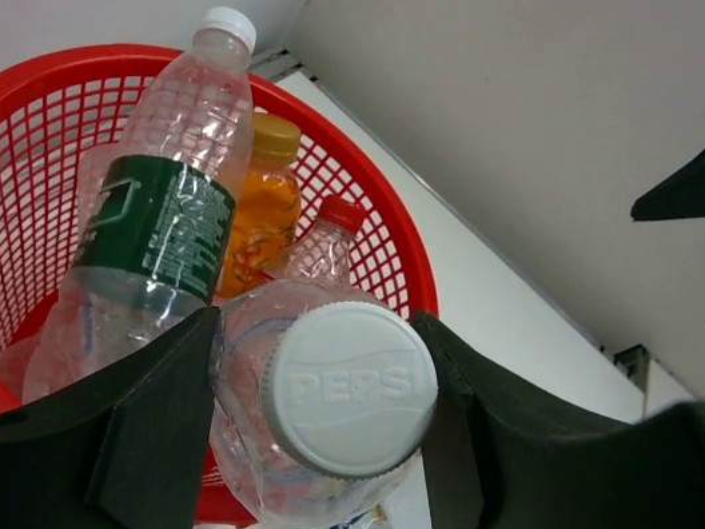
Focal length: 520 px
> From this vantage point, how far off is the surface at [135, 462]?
around 8.5 centimetres
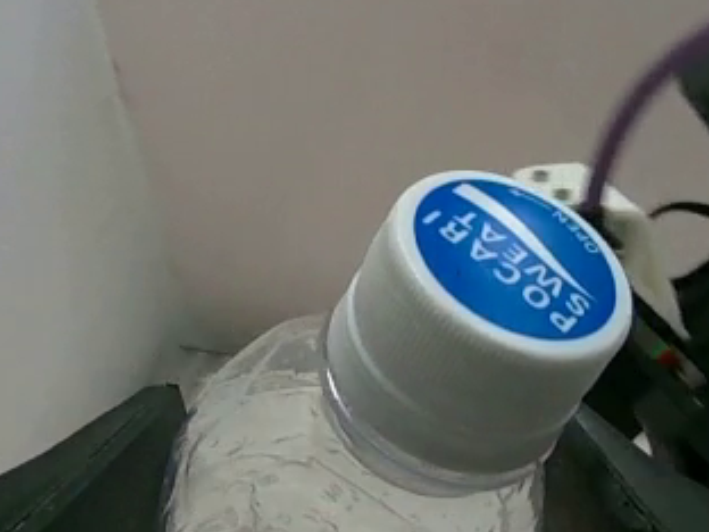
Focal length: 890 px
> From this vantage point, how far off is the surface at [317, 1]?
around 71.5 centimetres
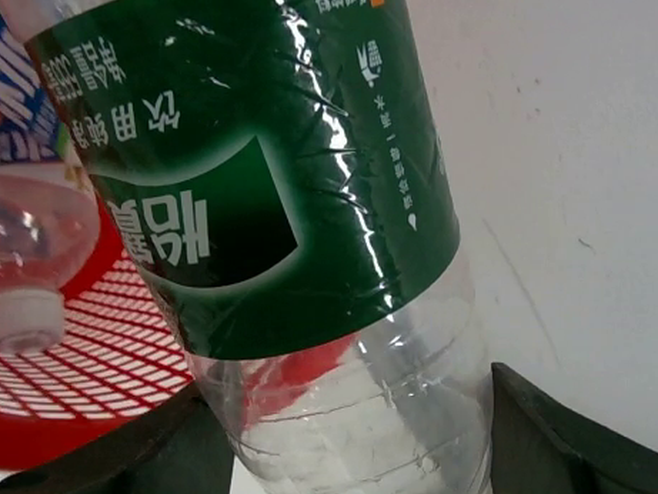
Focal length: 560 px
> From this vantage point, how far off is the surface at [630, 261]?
around 39.9 centimetres
